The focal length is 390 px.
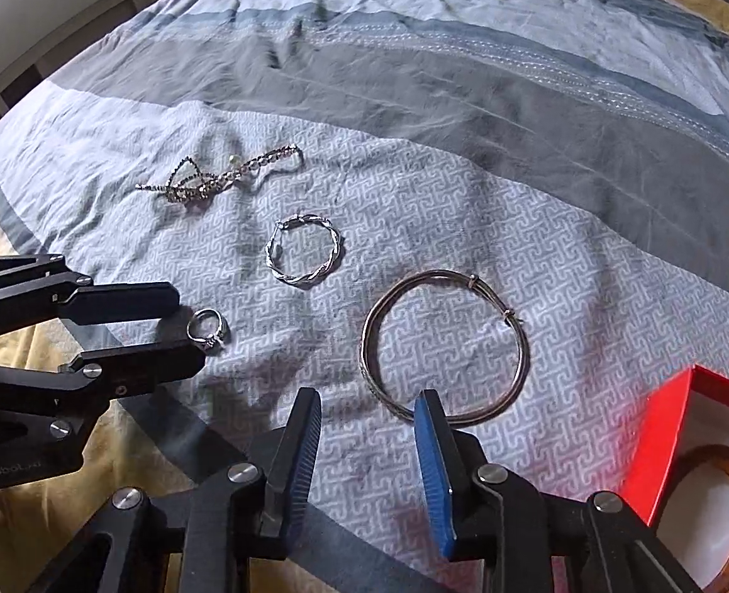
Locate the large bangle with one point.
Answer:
(446, 341)

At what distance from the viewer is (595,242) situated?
0.550 ft

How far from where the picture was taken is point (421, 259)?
17.9 cm

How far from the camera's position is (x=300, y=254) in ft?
0.624

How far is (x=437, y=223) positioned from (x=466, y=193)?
2.5 cm

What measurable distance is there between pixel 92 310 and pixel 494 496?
17.1cm

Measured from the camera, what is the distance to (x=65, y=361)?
0.574 ft

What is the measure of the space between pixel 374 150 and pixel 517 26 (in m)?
0.303

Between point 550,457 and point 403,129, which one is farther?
point 403,129

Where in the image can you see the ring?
(209,331)

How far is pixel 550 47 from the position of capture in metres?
0.304

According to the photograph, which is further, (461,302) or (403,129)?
(403,129)

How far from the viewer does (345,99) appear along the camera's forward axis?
0.847 feet

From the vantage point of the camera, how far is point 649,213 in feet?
0.579

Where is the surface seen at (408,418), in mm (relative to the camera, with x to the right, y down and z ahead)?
(17, 47, 145)

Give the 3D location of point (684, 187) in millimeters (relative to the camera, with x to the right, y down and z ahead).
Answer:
(213, -73, 186)

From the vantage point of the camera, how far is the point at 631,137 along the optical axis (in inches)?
8.47

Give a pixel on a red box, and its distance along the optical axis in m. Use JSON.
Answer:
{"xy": [667, 439], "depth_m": 0.094}

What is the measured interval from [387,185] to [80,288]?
162mm

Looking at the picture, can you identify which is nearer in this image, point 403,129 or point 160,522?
point 160,522
